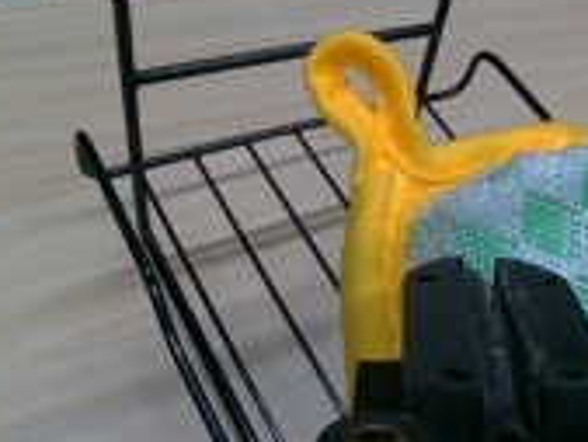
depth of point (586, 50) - 369 millimetres
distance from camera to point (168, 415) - 223 millimetres
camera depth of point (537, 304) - 93 millimetres
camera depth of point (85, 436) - 217 millimetres
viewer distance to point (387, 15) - 369 millimetres
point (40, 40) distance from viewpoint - 329 millimetres
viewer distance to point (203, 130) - 304 millimetres
